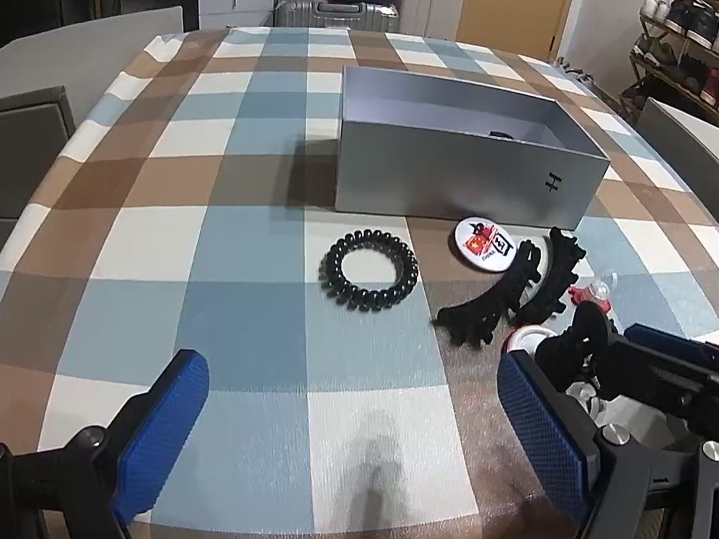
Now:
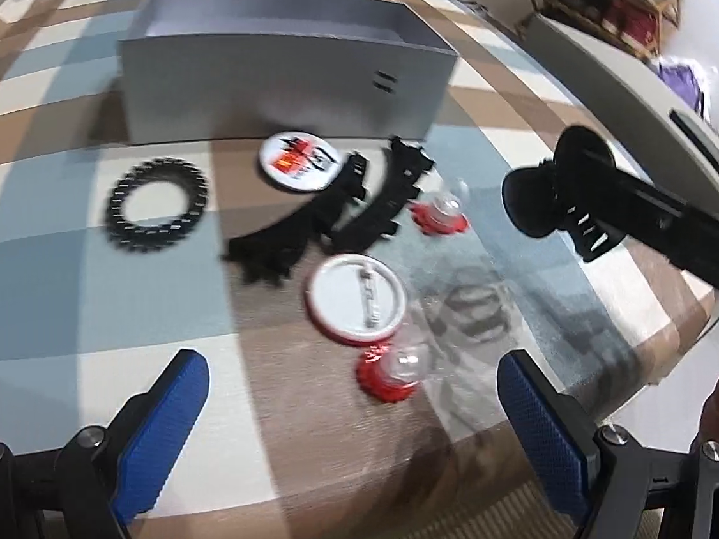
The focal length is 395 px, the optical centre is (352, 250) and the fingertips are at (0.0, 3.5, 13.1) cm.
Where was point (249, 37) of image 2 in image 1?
[450, 135]
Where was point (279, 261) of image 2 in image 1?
[482, 329]
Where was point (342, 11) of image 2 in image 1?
[502, 105]
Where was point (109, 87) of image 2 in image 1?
[295, 150]
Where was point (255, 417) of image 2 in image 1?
[465, 453]
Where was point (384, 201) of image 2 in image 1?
[551, 284]
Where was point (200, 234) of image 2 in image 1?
[411, 300]
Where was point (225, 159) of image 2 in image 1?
[421, 236]
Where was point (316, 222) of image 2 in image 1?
[507, 299]
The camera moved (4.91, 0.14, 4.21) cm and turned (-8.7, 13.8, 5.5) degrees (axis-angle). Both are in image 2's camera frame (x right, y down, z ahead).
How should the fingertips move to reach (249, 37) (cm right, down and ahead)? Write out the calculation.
Same point in image 1: (450, 135)
Lens distortion: too large to triangulate
Estimated depth ≈ 16.1 cm
Right of the camera ≈ -4.8 cm
Down from the camera ≈ -10.0 cm
From the fingertips = (right, down, depth) − fingertips = (-4.8, -10.0, 16.1) − (0.0, 3.5, 13.1) = (-4.8, -13.5, 3.0) cm
Between the fingers? no
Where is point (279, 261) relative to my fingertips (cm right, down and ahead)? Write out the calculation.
Same point in image 1: (482, 329)
Lens distortion: too large to triangulate
Estimated depth ≈ 15.5 cm
Right of the camera = (x − centre x) × depth ÷ focal length = (279 − 352) × 15.5 ÷ 395 = -2.9 cm
Down from the camera = (y − centre y) × depth ÷ focal length = (261 − 250) × 15.5 ÷ 395 = 0.4 cm
From the fingertips = (right, down, depth) − fingertips = (-2.9, 0.4, 15.5) − (0.0, 3.5, 13.1) = (-2.9, -3.1, 2.4) cm
Between the fingers? no
